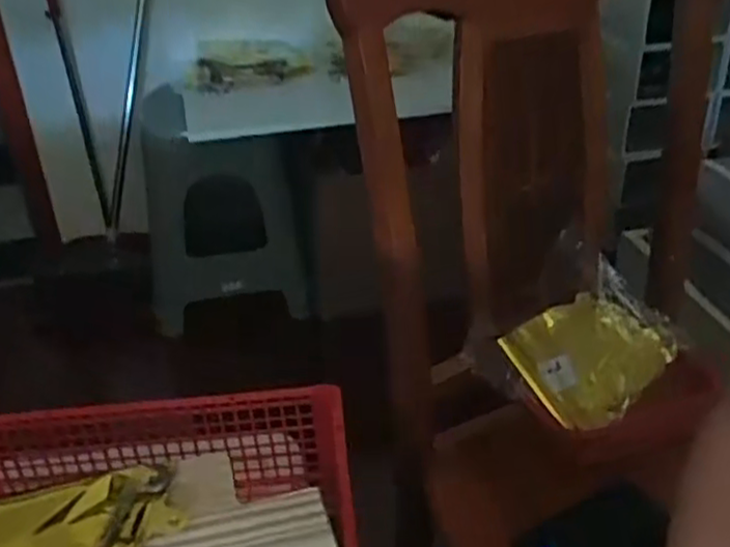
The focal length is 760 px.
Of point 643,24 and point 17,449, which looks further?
point 643,24

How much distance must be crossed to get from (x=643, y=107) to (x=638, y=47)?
0.624ft

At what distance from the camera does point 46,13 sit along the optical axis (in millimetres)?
1720

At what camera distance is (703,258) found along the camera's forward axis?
1.305 m

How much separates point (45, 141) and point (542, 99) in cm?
150.2

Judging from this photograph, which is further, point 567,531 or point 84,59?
point 84,59

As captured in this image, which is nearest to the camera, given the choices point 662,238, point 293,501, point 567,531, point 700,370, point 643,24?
point 293,501

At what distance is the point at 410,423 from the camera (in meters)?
1.630

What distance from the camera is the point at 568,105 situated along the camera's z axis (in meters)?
1.098

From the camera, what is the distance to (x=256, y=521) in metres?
0.390

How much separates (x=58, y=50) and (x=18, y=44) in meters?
0.116

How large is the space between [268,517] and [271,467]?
56.2cm

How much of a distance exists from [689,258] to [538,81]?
0.436 meters

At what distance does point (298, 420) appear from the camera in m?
0.899

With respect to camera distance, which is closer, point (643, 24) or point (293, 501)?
point (293, 501)

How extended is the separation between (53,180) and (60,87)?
13.76 inches

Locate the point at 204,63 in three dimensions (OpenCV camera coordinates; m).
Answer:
(-0.409, -0.536, 1.929)

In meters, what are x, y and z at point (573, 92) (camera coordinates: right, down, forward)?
(0.288, -0.250, 1.065)

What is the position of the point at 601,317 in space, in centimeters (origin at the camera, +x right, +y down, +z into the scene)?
(30.0, 5.6, 97.8)

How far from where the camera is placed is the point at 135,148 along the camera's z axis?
1864 millimetres

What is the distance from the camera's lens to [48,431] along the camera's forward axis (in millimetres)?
883

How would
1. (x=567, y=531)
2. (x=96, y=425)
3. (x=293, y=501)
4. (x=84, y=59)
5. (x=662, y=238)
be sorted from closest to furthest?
(x=293, y=501)
(x=567, y=531)
(x=96, y=425)
(x=662, y=238)
(x=84, y=59)

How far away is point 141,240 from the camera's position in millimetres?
2258
